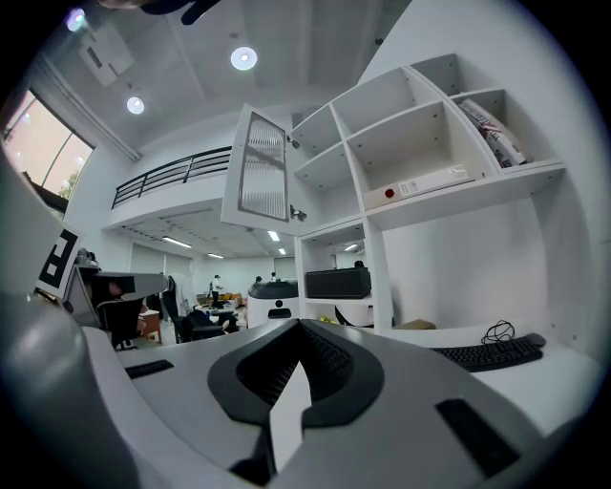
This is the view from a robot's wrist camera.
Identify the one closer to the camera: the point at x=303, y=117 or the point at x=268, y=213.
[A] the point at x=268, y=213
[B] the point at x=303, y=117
[A] the point at x=268, y=213
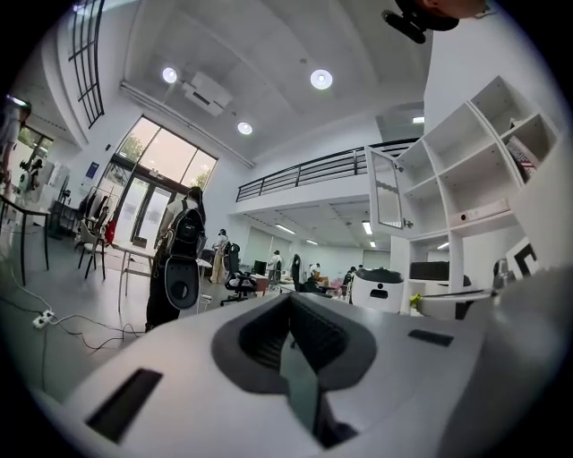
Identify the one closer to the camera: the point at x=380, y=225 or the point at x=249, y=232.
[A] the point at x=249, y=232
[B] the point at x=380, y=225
[B] the point at x=380, y=225
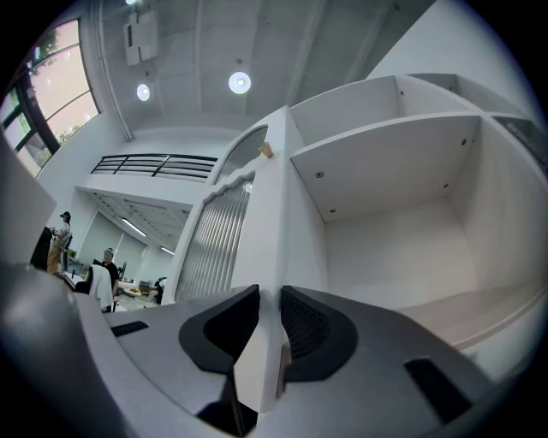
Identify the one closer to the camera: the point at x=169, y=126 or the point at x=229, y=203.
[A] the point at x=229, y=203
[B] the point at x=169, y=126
[A] the point at x=229, y=203
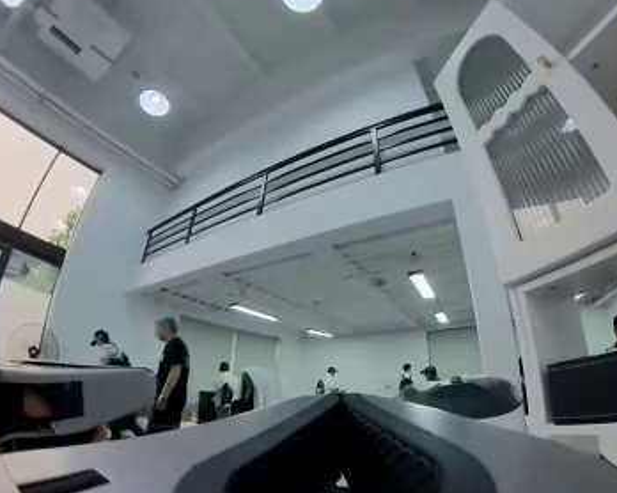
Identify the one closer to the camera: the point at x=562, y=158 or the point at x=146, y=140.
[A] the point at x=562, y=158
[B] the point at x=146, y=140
[A] the point at x=562, y=158
